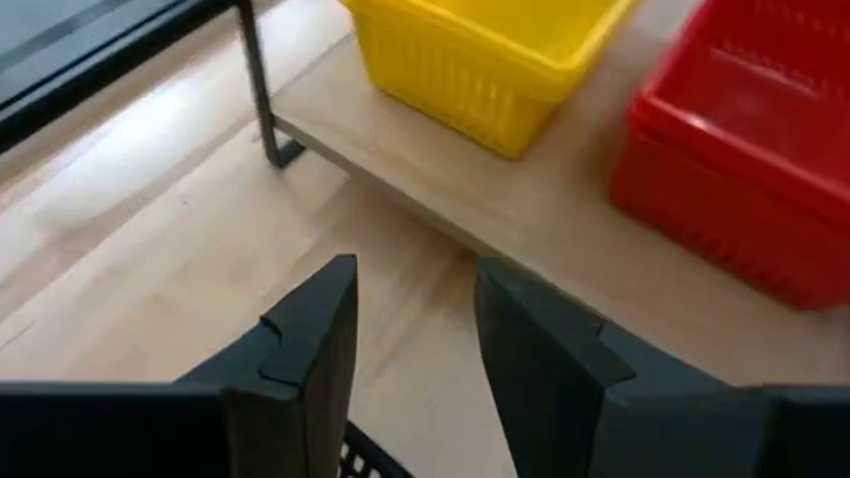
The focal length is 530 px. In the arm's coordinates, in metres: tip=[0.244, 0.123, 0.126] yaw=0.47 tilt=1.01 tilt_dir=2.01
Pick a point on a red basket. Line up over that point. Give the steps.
Red basket: at (753, 171)
Spot straight below the gripper: (388, 447)
Error right in the image: about 0.131 m
Error up in the image: about 0.070 m
Image right, in the arm's axes = (cos(yaw), sin(yaw)) = (cos(0.47), sin(0.47)) = (0.892, 0.453)
Image up, in the arm's axes = (-sin(yaw), cos(yaw)) = (-0.453, 0.892)
Move = error right * image right + error up * image up = 0.131 * (0.892, 0.453) + 0.070 * (-0.453, 0.892) = (0.085, 0.122) m
Goal = tip + move = (0.244, 0.123) + (0.085, 0.122) = (0.329, 0.245) m
Length of the move = sqrt(0.085^2 + 0.122^2) = 0.149 m
Lined up already (within 0.02 m)? 0.149 >= 0.02, so no
